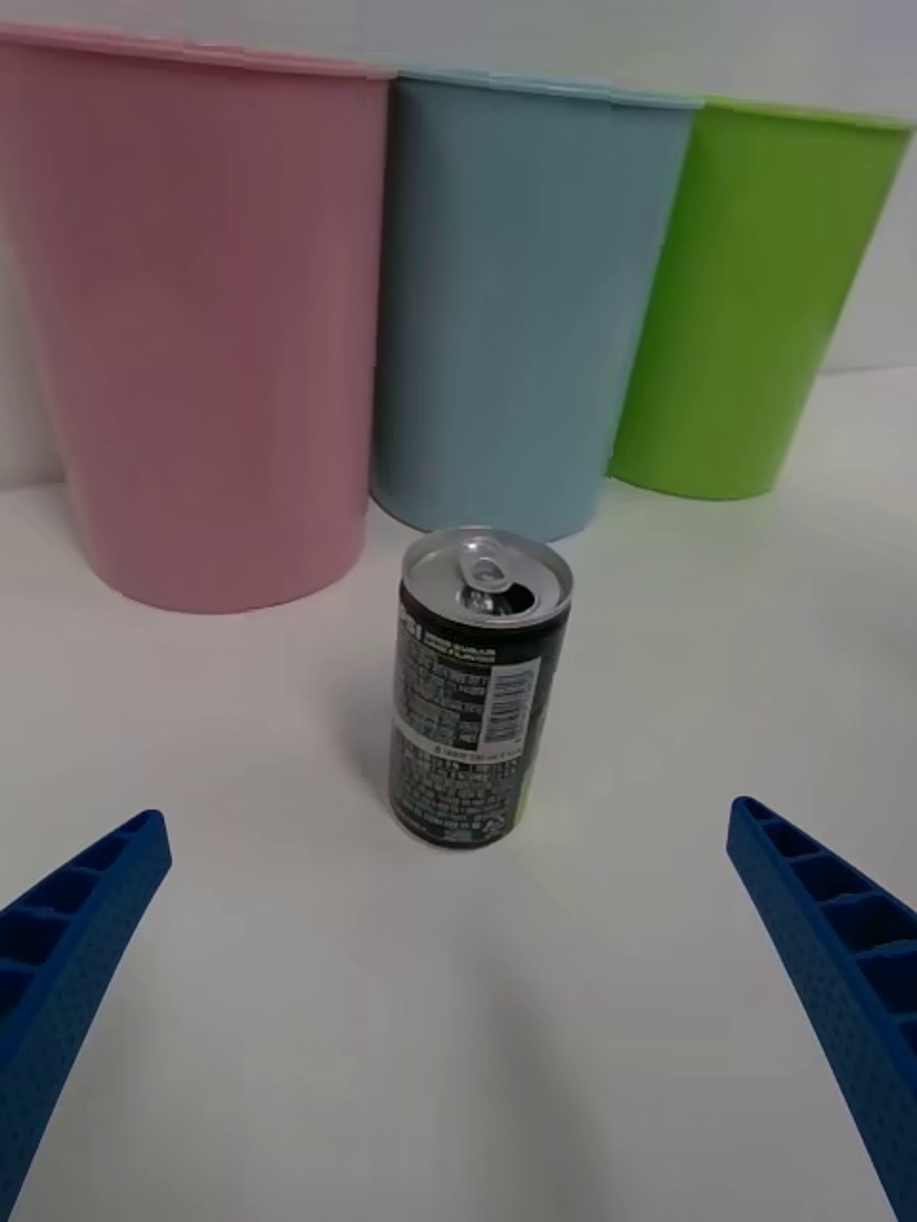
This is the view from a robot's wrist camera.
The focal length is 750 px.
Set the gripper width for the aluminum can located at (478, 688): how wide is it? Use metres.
0.049

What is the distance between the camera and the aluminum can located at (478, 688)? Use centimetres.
22.1

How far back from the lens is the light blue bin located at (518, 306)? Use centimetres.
35.8

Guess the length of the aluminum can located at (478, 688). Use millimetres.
112

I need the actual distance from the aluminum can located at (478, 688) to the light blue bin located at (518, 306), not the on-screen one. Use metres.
0.220

